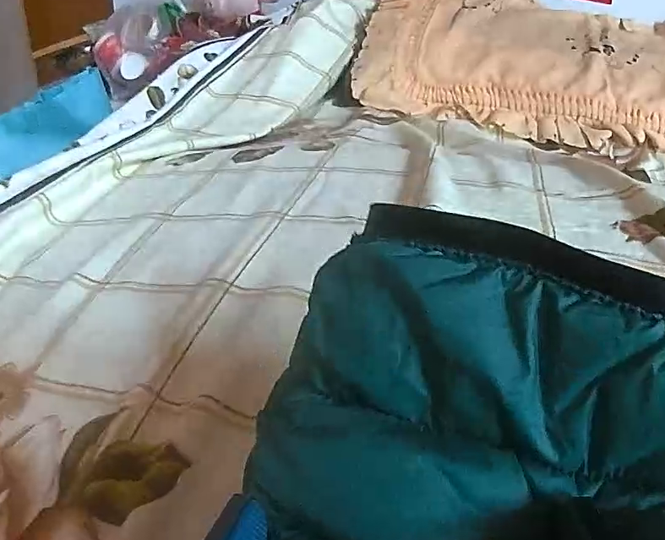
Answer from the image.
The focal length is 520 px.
Q: What distance separates the cream floral cover at x=77, y=269 from the camera in millimeters? Reply in plain English.
A: Around 389 millimetres.
Q: How far is the surface at x=337, y=473 from where the picture was taken in millimeters? Reply in plain English.
A: Roughly 115 millimetres from the viewpoint.
Q: Work out how far the orange fringed pillow at x=550, y=56 is from the camera's viewpoint. Report lengths in millimeters. Reply in plain English.
A: 721 millimetres.
Q: Say whether the surface at x=107, y=365 sits closer to the lens than the surface at x=7, y=169 does. (Y/N)
A: Y
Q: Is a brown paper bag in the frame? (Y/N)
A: N
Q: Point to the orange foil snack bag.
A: There isn't an orange foil snack bag in this view.
Q: At which pixel can you see a dark green puffer jacket, and how far away, in millimeters?
A: x=585, y=438, 103 millimetres
